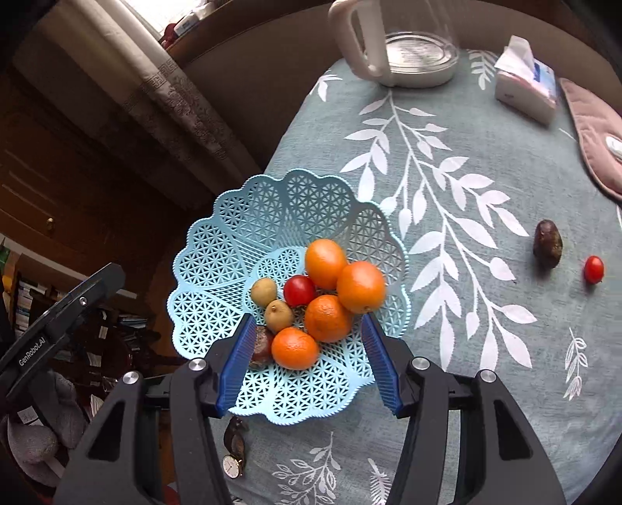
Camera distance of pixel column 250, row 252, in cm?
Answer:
25.2 cm.
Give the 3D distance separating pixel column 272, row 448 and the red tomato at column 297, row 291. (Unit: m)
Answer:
0.172 m.
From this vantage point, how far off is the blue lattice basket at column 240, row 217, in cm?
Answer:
24.0 cm.
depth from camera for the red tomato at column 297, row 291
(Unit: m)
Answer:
0.202 m.
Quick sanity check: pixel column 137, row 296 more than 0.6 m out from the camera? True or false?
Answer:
True.
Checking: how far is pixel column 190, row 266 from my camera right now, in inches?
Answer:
8.9 in.
